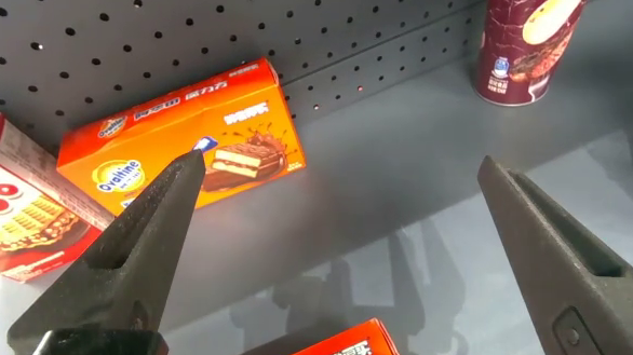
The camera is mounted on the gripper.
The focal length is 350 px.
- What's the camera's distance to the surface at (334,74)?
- 14.0 inches
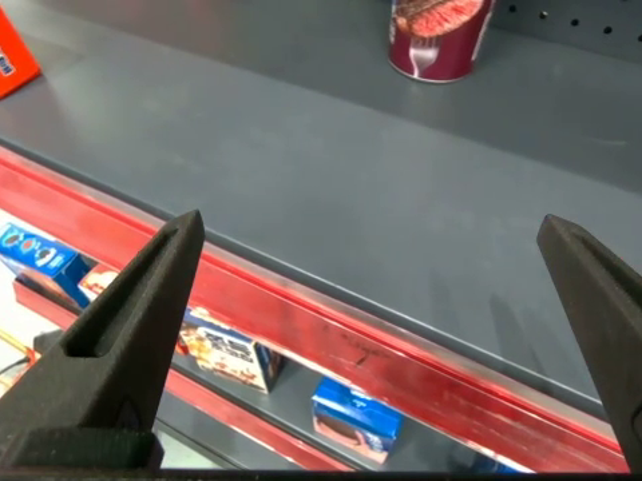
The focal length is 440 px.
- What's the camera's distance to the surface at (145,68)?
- 13.8 inches
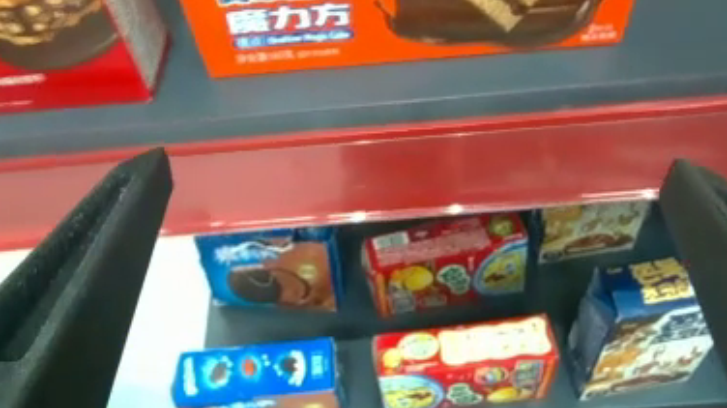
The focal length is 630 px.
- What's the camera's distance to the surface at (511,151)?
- 10.0 inches
